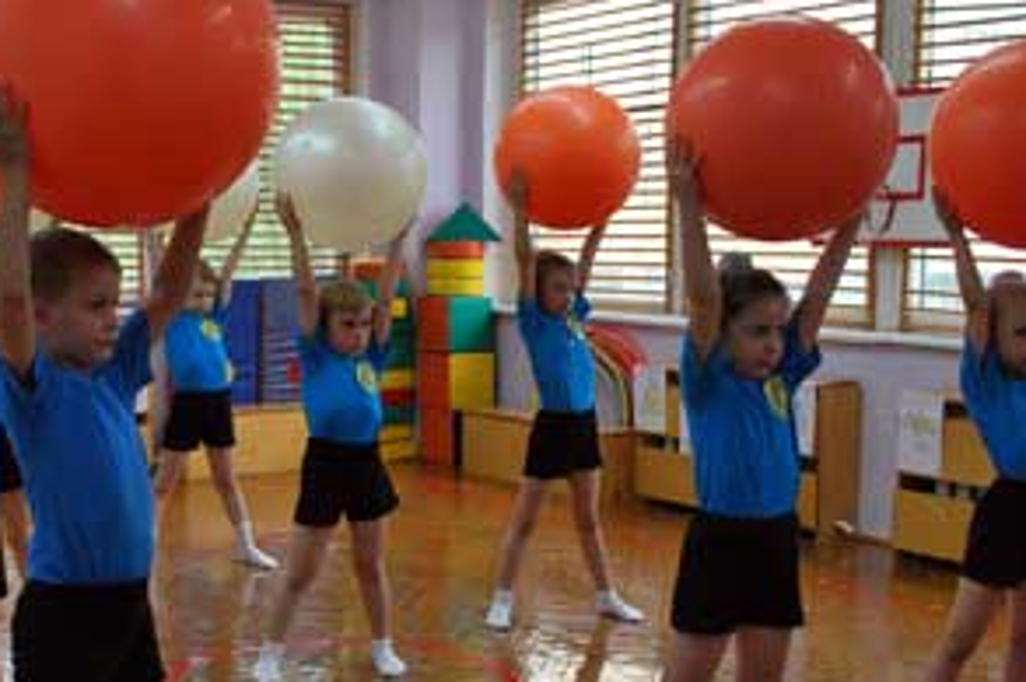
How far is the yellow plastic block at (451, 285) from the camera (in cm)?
950.8
